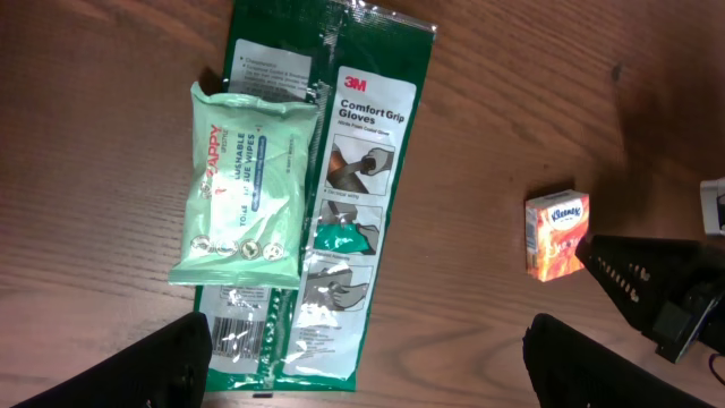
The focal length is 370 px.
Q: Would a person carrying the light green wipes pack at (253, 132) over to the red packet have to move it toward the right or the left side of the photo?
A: right
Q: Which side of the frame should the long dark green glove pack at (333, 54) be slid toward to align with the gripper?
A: right
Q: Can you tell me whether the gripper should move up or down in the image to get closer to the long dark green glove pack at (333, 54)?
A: up
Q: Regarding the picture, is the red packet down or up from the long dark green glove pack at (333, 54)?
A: down
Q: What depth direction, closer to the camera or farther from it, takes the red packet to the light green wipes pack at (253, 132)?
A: closer
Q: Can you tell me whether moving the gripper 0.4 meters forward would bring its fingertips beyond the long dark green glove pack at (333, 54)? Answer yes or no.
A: Yes
